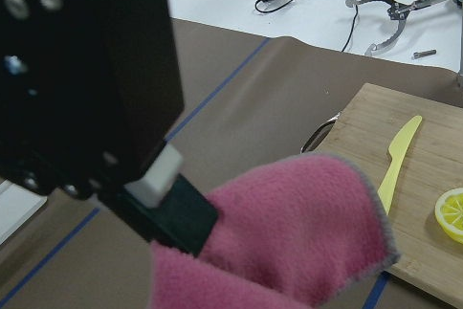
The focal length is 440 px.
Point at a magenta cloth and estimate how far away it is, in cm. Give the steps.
Pixel: (301, 229)
Edge pixels: (257, 168), (327, 299)
Size in pixels = √((327 - 257)² + (299 - 168)²) = 149 px
True size ≈ 6.6 cm
Distance from the camera = focal length · true size / size in pixels = 440 · 6.6 / 149 = 19.5 cm
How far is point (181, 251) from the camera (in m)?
0.148
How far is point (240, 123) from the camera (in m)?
0.682
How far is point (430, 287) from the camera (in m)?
0.425
